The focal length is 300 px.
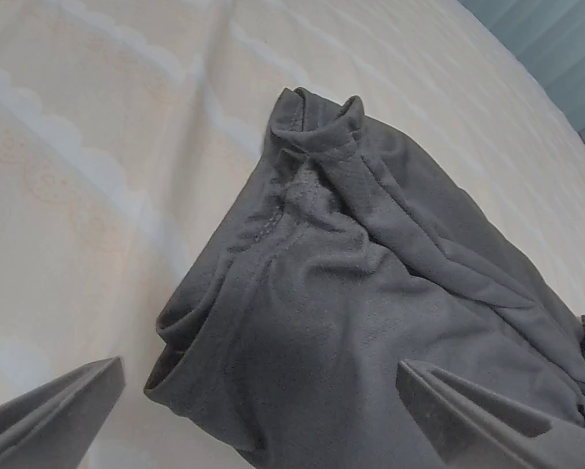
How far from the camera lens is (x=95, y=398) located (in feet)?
0.225

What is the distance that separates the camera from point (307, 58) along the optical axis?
21.0 cm

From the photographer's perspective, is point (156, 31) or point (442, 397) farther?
point (156, 31)

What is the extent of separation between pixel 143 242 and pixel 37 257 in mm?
42

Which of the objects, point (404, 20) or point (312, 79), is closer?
point (312, 79)

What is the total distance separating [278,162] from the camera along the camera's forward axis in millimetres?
153

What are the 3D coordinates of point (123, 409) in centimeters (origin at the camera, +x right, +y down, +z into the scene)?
(-5.7, 6.2, 8.6)

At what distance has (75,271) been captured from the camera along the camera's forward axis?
9.5cm

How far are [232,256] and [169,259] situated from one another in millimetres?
26

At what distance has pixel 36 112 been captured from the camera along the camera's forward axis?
0.104 metres

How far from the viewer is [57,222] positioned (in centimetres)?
9.6

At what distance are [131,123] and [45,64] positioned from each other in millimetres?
66

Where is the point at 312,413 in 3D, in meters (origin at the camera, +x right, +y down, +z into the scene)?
(0.009, 0.070, 0.108)

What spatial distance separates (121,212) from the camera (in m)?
0.110

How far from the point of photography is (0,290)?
78 mm

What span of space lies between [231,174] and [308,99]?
0.070 m

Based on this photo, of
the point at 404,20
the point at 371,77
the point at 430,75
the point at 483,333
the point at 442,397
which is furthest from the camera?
the point at 404,20

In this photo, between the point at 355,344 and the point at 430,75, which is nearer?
the point at 355,344

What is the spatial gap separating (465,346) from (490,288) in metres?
0.052

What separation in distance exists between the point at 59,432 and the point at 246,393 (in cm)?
6.5

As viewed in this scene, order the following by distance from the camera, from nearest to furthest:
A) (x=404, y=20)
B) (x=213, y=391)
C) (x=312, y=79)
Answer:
(x=213, y=391) → (x=312, y=79) → (x=404, y=20)

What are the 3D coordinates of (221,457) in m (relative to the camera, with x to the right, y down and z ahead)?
(-0.024, 0.083, 0.094)

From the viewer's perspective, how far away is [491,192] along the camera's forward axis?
272mm
